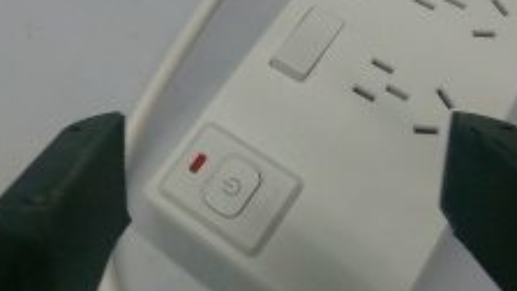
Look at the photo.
- In a Ken Burns effect going from the power strip to the power button located at x=231, y=185, does the view drift left or right?
= left
- From the camera's own point of view, is the power strip toward its right or left?
= right
- Cutting away the image from the bottom up, is the power button located at x=231, y=185 gone before the power strip?
= yes
- If you pan a magnifier downward starting at the photo's top edge, which of the power button located at x=231, y=185 or the power strip does it pass over first?
= the power strip
